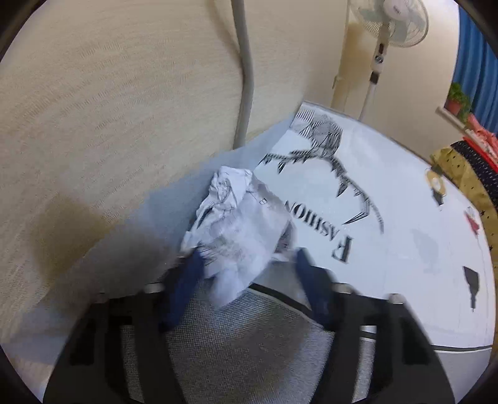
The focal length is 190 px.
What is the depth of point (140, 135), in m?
0.072
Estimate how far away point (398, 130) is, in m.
0.950
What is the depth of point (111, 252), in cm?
7.5
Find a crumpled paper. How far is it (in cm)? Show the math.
Position in the image: (239, 217)
Edge pixels: (199, 205), (263, 270)
Size in the image = sqrt((263 - 199)^2 + (270 - 205)^2) = 91 px
Real size ≈ 5.8 cm
Depth = focal length * real size / size in the image = 190 * 5.8 / 91 = 12.1 cm
